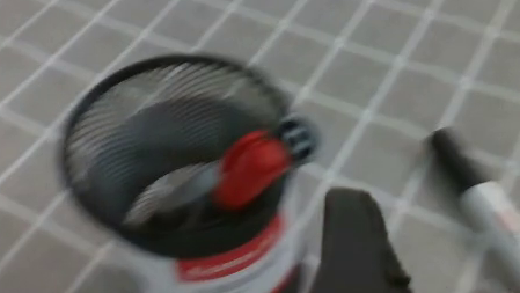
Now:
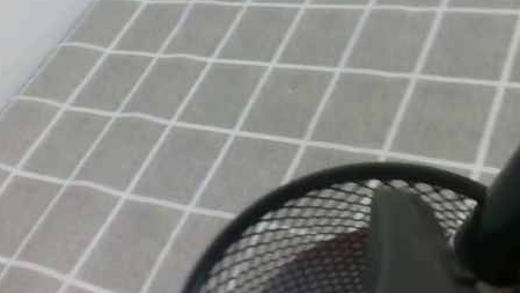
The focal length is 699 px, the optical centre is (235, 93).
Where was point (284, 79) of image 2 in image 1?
[191, 4]
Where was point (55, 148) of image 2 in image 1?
[0, 15]
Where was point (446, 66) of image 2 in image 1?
[306, 21]
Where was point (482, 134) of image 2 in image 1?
[313, 72]
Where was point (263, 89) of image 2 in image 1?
[173, 8]
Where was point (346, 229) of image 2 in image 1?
[193, 93]
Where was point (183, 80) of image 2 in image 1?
out of view
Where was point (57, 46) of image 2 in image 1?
out of view
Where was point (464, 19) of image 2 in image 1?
out of view
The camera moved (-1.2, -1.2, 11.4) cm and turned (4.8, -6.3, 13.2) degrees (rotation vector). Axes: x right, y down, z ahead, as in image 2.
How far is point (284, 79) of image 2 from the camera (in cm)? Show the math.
In image 1: (191, 4)
Lens distortion: small
Corrected for the turn = (191, 4) rotated by (-4.8, 6.3, -13.2) degrees = (255, 66)
Shift in x = 255 - 284 = -29 px
Pixels from centre = 255 - 235 = 20 px
Depth = (focal length * move right - pixels from centre * move ahead) / shift = (699 * (-1.2) - 20 * 11.4) / (-29) = (-838.8 - 228) / (-29) = -1066.8 / (-29) = 36.8 cm
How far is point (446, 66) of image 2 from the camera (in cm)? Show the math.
In image 1: (306, 21)
Lens distortion: small
Corrected for the turn = (306, 21) rotated by (-4.8, 6.3, -13.2) degrees = (372, 55)
Shift in x = 372 - 446 = -74 px
Pixels from centre = 372 - 235 = 137 px
Depth = (focal length * move right - pixels from centre * move ahead) / shift = (699 * (-1.2) - 137 * 11.4) / (-74) = (-838.8 - 1561.8) / (-74) = -2400.6 / (-74) = 32.4 cm
